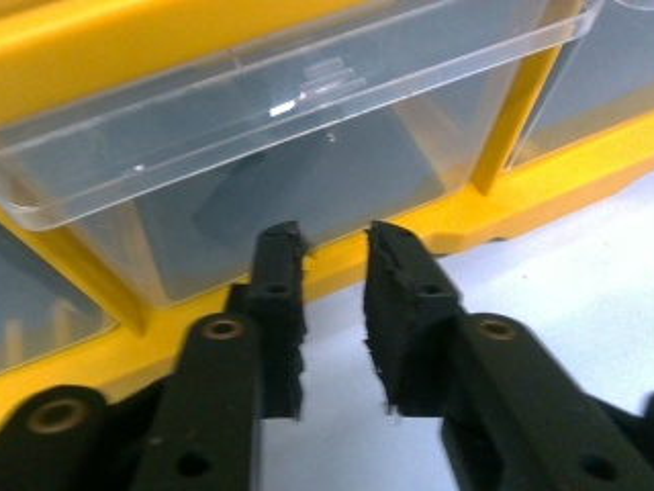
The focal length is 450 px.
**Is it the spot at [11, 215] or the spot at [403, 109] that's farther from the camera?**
The spot at [403, 109].

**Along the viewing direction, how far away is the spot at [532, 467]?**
Around 2.0 inches.

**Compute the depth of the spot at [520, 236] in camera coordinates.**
Around 6.8 inches.

